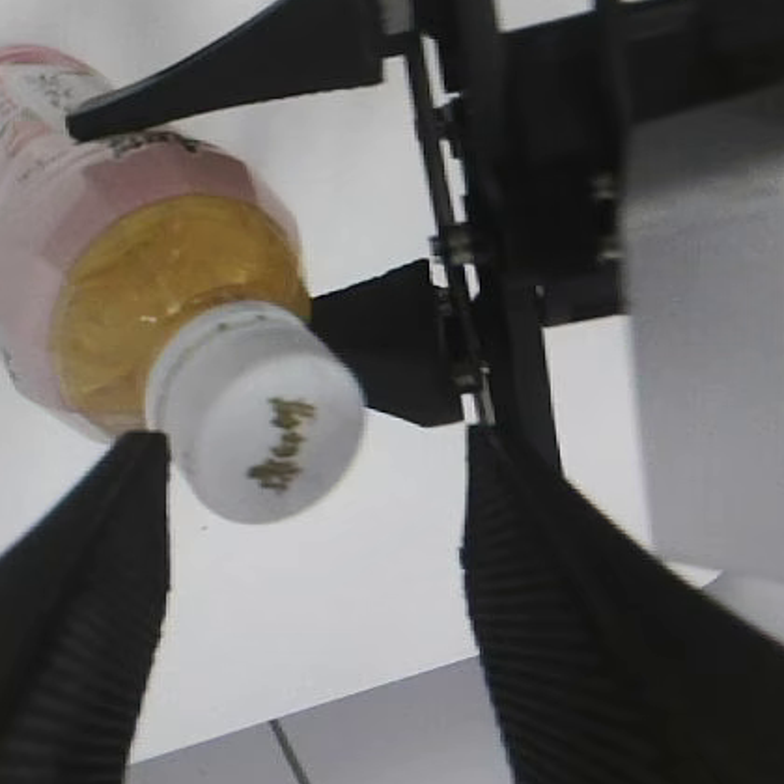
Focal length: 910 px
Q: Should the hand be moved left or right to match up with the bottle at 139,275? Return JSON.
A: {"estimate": "left"}
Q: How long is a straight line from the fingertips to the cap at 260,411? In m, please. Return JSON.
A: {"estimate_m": 0.027}
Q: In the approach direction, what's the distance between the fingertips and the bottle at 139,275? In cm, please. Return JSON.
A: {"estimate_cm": 6.2}
